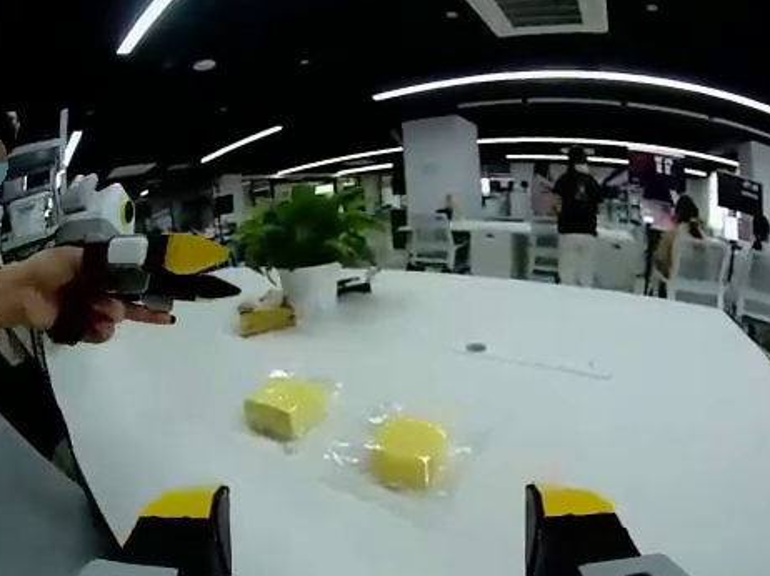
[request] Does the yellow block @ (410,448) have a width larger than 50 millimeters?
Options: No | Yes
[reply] Yes
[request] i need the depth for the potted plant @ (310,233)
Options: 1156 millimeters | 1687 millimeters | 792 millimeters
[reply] 792 millimeters
